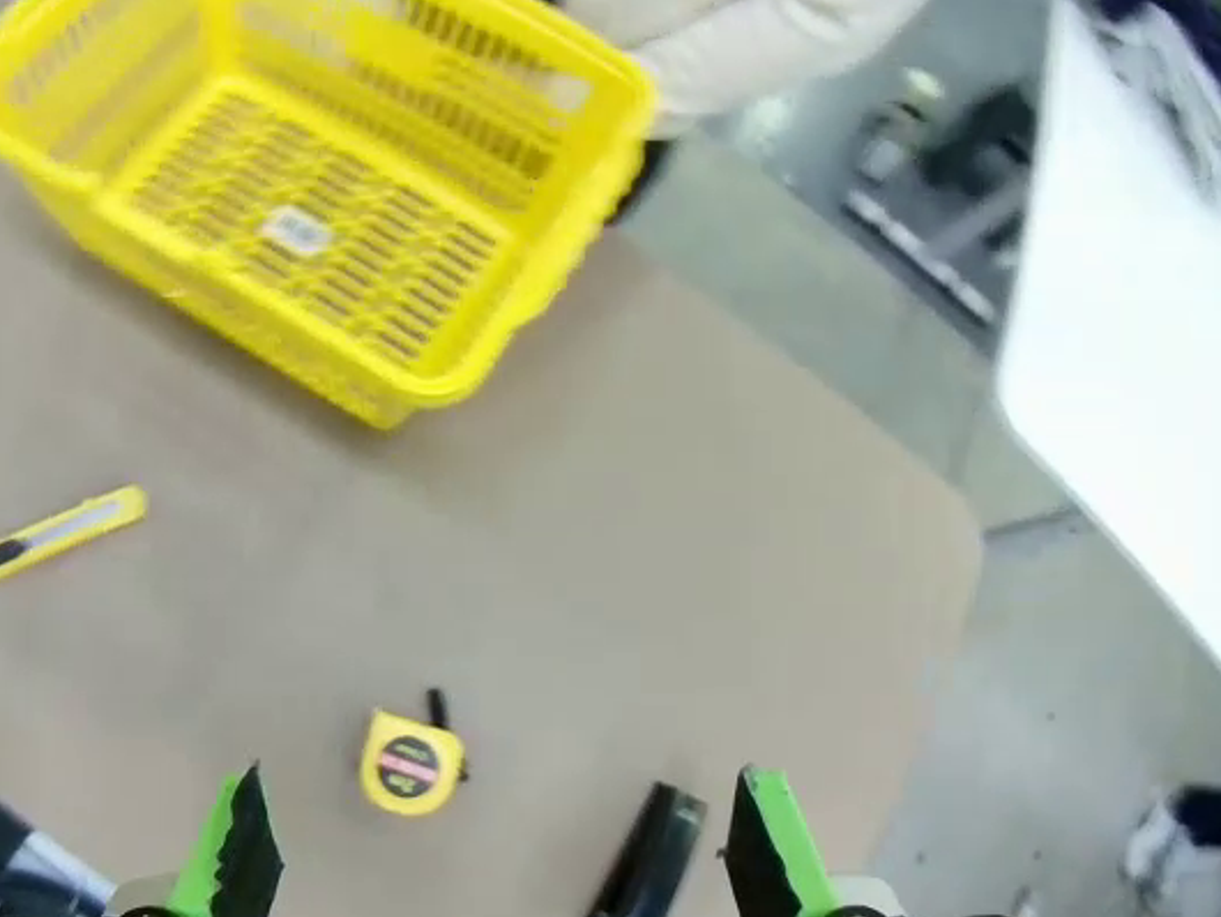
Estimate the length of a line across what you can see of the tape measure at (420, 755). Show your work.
True span ≈ 6.6 cm
Edge pixels: (361, 778), (460, 741)
Span in pixels = √((460 − 361)² + (778 − 741)²) = 106 px
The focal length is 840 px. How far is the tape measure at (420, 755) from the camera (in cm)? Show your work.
Depth = focal length × true span / span in pixels = 840 × 6.6 / 106 = 52.3 cm
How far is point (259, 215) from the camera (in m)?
0.562
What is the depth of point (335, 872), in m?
0.500
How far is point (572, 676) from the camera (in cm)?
55.4
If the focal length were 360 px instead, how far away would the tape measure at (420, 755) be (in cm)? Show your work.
Depth = focal length × true span / span in pixels = 360 × 6.6 / 106 = 22.4 cm
